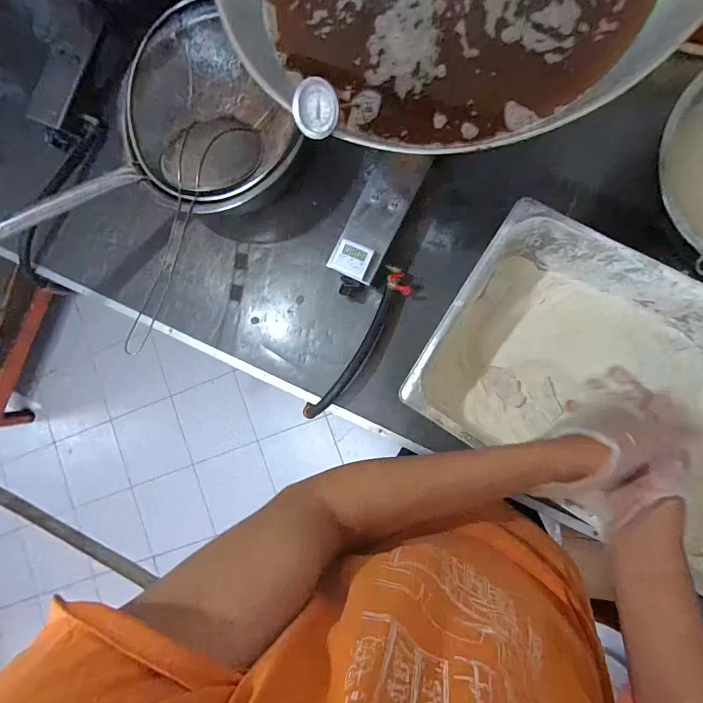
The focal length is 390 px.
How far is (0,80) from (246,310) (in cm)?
81.0

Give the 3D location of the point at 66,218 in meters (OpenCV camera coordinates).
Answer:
(-0.570, -0.266, 0.775)

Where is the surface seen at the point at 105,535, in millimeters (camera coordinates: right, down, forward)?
(-1060, 794, 1669)

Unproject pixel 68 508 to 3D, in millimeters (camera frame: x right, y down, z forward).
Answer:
(-1254, 693, 1716)

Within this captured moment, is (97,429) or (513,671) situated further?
(97,429)

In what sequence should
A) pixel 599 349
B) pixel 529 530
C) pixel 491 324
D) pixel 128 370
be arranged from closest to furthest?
1. pixel 529 530
2. pixel 599 349
3. pixel 491 324
4. pixel 128 370

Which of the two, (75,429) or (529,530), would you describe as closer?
(529,530)

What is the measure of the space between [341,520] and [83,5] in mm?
1008

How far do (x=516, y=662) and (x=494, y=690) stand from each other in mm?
47

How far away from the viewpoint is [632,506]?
1.271 feet

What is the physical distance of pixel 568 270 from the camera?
0.60 meters

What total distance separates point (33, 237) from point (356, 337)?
0.68 meters

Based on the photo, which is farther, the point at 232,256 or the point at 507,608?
the point at 232,256

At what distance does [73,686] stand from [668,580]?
45.4 centimetres

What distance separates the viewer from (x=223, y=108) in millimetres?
700

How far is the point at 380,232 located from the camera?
633mm

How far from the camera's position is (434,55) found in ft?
1.50

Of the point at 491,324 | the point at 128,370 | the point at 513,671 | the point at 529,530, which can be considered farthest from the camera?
the point at 128,370

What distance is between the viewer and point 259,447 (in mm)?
1528

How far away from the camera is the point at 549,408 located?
612 mm

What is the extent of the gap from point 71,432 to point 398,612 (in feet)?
6.28

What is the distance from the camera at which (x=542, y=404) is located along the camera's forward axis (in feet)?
2.03

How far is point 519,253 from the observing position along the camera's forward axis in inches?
24.28
